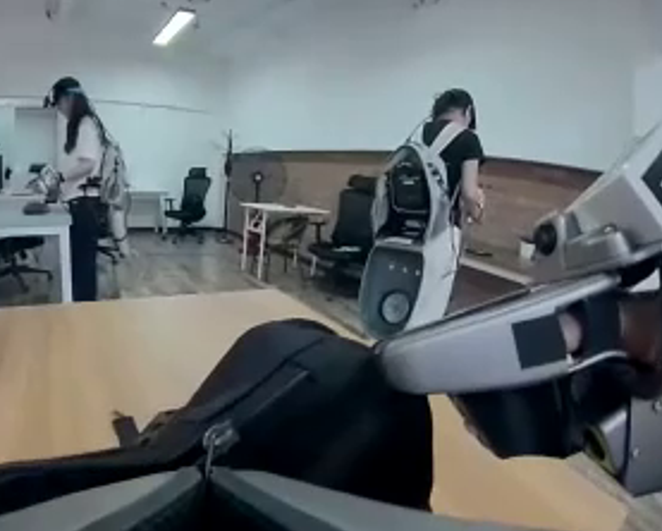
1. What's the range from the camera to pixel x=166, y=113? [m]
About 4.67 meters.
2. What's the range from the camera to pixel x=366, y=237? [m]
About 3.54 meters.
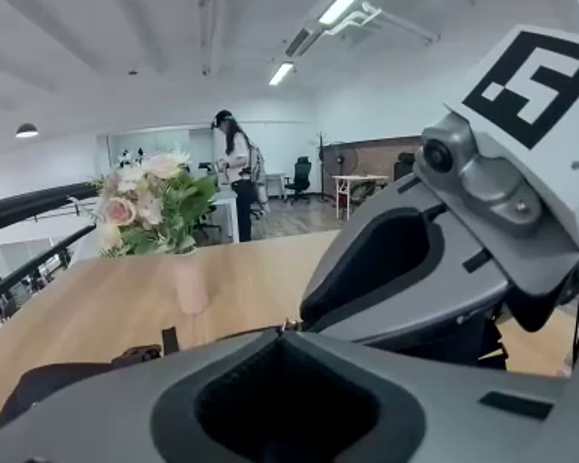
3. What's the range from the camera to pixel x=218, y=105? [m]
About 4.76 meters.
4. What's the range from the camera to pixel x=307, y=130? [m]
About 5.29 meters.
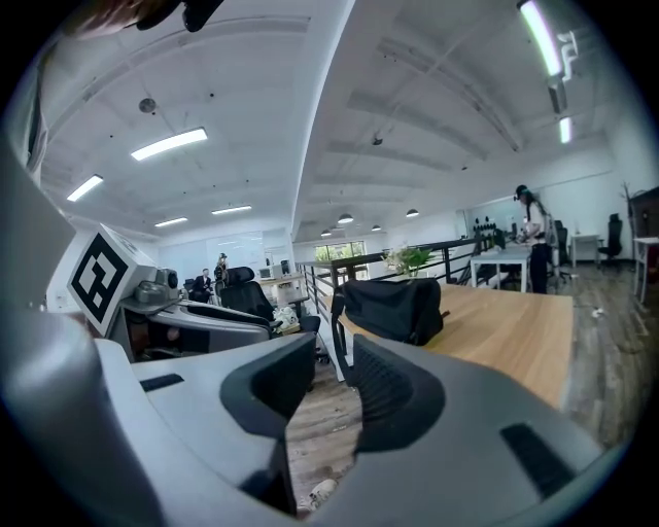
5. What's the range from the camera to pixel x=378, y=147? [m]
About 3.41 meters.
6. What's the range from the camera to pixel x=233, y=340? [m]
About 0.11 meters.
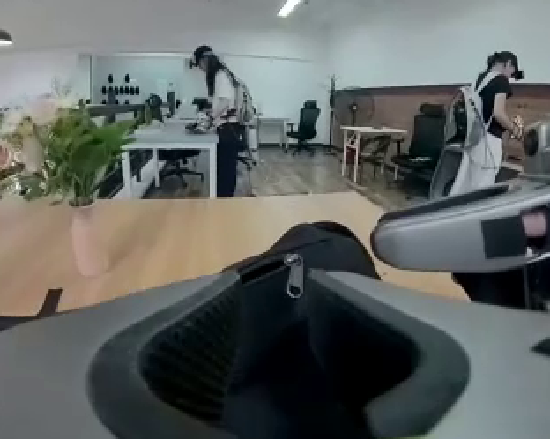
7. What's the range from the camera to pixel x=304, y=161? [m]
About 4.76 meters.
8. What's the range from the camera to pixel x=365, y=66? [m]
About 3.90 meters.
